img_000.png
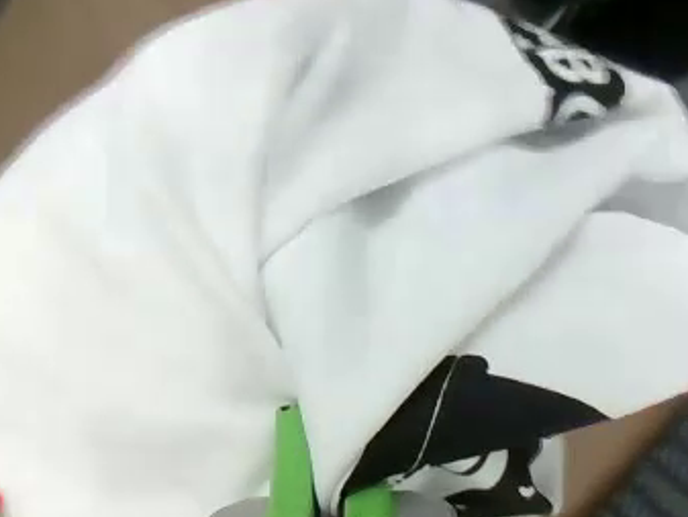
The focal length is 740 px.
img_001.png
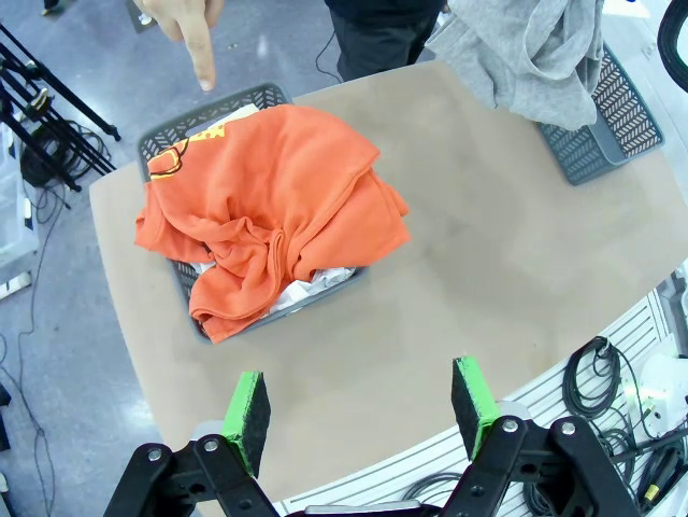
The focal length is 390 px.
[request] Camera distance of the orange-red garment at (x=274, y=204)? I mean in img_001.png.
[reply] 43.6 cm
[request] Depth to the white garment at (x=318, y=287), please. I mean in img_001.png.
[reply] 45.3 cm
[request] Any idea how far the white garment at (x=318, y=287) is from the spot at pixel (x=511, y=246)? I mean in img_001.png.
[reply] 34.7 cm
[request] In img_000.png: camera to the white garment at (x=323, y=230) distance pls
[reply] 13.0 cm
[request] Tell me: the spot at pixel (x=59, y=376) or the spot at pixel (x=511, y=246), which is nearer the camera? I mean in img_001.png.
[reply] The spot at pixel (x=511, y=246)
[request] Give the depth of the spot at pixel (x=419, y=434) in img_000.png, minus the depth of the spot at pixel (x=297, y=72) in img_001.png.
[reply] -150.1 cm
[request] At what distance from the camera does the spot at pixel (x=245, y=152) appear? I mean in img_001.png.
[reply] 41.8 cm
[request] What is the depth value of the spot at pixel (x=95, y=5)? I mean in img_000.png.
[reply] 38.3 cm
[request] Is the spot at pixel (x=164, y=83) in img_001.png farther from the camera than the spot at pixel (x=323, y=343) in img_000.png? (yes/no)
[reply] Yes
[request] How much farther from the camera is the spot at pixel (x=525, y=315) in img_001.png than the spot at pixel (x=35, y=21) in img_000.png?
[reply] 20.0 cm
